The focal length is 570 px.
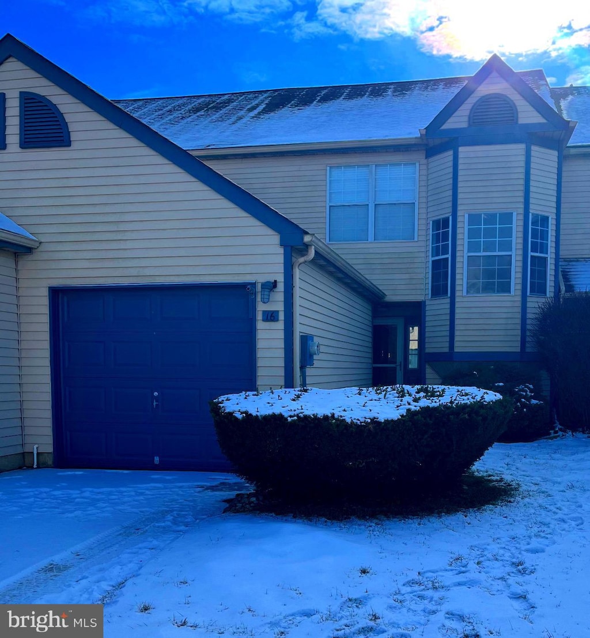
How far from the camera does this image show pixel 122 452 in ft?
26.8

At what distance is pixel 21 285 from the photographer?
27.2 ft

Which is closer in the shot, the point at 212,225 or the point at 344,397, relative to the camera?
the point at 344,397

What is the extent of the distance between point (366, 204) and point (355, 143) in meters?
1.39

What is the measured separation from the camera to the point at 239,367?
25.8 feet

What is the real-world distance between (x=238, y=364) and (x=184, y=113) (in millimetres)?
11265

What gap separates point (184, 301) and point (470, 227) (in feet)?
23.4

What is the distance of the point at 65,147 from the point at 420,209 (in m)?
7.91

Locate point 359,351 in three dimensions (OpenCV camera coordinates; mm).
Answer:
(1455, 731, 12953)

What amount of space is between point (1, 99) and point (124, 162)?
2180 mm

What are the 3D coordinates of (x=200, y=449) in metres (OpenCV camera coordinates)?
(-1.31, 1.80, 7.93)

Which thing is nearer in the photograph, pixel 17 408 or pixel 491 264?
pixel 17 408

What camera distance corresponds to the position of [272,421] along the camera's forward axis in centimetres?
546

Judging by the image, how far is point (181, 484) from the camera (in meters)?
7.12

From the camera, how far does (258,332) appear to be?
7.75m

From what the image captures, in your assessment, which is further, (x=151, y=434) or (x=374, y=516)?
(x=151, y=434)

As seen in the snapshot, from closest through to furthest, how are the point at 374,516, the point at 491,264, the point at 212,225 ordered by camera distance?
the point at 374,516, the point at 212,225, the point at 491,264

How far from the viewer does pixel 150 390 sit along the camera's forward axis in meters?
8.09

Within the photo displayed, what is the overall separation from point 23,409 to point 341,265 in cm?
523

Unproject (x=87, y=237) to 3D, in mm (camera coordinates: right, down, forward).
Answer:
(-2964, -1159, 8164)

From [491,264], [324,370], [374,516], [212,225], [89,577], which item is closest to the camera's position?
[89,577]

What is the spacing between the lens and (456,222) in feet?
40.6

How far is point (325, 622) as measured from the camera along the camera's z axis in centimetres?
351
